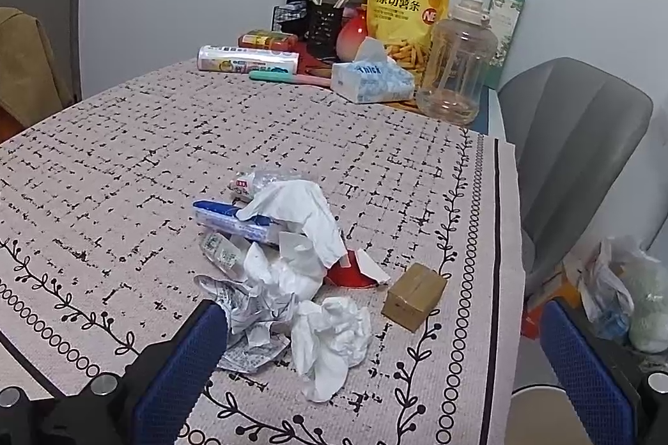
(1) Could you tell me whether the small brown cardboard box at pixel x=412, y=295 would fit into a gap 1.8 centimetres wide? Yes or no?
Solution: no
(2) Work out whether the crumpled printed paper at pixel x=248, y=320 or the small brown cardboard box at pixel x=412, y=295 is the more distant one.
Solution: the small brown cardboard box
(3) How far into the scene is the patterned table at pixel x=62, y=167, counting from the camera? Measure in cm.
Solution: 35.4 centimetres
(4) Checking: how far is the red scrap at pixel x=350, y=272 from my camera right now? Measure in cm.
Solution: 31.3 centimetres
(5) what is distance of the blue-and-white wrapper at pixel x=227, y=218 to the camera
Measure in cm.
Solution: 29.3 centimetres
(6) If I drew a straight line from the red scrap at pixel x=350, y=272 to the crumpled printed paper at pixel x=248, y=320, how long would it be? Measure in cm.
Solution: 11.6 centimetres
